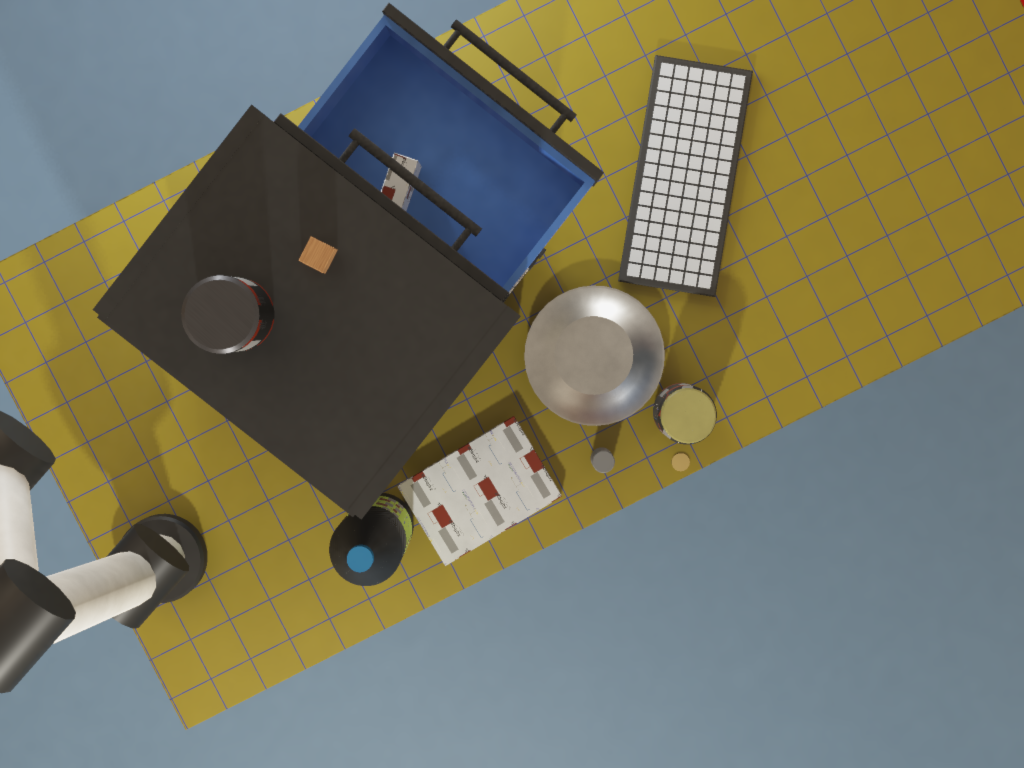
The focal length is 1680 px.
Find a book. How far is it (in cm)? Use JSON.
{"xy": [479, 490], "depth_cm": 221.8}
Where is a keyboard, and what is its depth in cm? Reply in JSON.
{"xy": [685, 175], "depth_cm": 221.3}
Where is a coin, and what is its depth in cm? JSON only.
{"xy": [680, 462], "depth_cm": 224.1}
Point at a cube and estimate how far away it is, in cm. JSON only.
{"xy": [318, 255], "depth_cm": 166.8}
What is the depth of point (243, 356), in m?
1.70
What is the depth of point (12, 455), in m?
1.77
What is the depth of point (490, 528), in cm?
222.0
